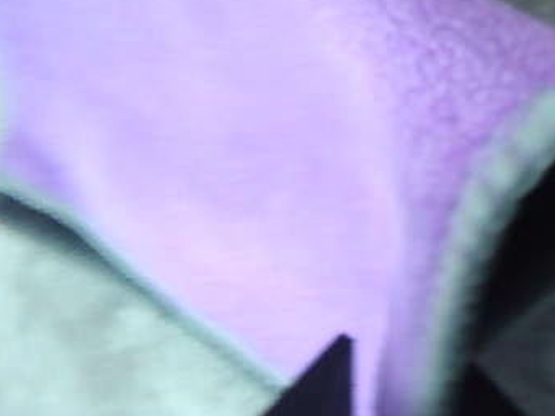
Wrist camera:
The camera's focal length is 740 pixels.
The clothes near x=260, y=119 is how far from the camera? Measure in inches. 6.3 in.
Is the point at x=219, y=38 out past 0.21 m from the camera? Nope.
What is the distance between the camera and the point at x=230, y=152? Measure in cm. 17.4 cm.
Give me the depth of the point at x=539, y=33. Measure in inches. 4.1 in.
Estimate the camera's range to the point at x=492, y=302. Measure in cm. 11.3 cm.
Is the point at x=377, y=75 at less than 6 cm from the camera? Nope.
